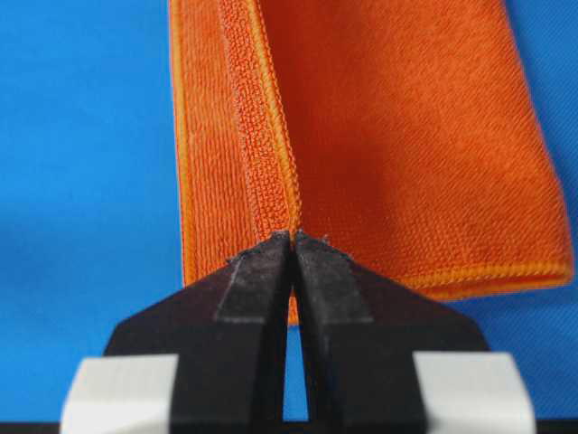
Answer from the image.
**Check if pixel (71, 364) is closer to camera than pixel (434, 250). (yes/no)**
no

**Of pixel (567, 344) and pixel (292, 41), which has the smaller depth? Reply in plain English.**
Looking at pixel (567, 344) and pixel (292, 41), the camera sits closer to pixel (567, 344).

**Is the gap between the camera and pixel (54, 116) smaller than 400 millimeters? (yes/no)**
yes

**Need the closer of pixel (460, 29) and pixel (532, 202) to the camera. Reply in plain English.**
Between pixel (460, 29) and pixel (532, 202), the lens is nearest to pixel (532, 202).

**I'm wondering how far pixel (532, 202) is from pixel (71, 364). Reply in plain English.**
Pixel (71, 364) and pixel (532, 202) are 180 millimeters apart.

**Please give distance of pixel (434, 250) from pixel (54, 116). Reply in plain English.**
The straight-line distance between pixel (434, 250) and pixel (54, 116) is 176 millimeters.

